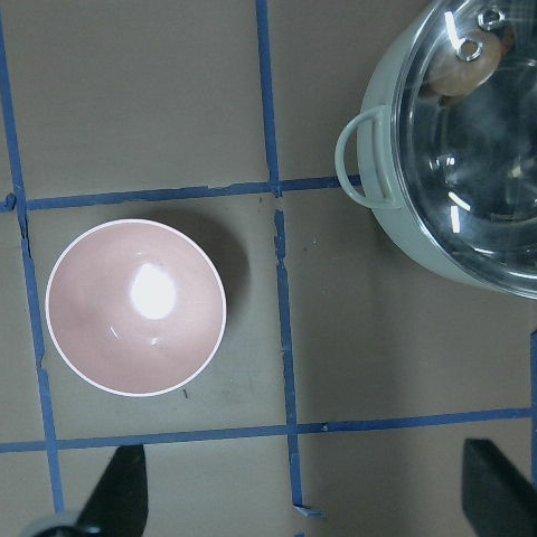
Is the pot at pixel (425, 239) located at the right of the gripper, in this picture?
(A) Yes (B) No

(A)

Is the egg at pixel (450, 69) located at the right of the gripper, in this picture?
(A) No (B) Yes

(B)

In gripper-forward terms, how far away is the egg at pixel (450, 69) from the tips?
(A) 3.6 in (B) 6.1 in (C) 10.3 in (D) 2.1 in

(C)

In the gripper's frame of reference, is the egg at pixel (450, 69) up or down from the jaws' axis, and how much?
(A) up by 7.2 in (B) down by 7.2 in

(A)

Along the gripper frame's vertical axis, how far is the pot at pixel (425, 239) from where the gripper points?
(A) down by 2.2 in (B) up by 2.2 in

(B)

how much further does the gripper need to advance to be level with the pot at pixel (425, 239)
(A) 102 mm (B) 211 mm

(B)

